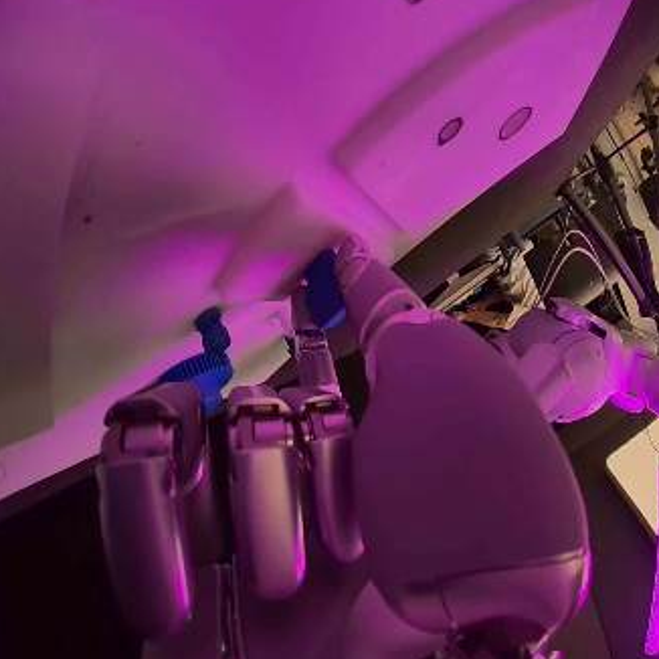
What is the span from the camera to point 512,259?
49.14 inches

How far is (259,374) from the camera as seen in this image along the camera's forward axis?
0.31 metres

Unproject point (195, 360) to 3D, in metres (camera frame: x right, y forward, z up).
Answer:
(-0.082, 0.156, -0.014)

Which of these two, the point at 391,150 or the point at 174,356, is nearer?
the point at 391,150

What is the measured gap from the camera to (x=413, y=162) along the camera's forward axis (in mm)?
105

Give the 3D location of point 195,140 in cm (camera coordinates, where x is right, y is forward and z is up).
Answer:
(-3.4, 5.8, 3.7)

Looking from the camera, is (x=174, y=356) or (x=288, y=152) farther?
(x=174, y=356)

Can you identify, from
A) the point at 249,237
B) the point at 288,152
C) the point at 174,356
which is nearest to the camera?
the point at 288,152

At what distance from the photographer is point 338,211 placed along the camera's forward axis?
0.12m

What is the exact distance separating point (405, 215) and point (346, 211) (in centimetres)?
4.5

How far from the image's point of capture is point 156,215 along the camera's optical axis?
0.222 feet

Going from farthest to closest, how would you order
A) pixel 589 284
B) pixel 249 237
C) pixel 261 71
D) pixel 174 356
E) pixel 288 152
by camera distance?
pixel 589 284 → pixel 174 356 → pixel 249 237 → pixel 288 152 → pixel 261 71

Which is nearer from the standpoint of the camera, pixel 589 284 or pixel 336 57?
pixel 336 57

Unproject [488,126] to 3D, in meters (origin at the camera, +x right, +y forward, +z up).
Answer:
(0.072, 0.102, 0.080)

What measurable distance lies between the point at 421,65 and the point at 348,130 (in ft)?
0.10

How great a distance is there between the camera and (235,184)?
78mm

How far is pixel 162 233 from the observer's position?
7.4 cm

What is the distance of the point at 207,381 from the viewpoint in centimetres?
16.0

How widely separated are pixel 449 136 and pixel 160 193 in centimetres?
10.8

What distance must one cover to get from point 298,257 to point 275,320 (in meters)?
0.08

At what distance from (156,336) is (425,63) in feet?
0.45

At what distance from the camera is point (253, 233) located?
100mm
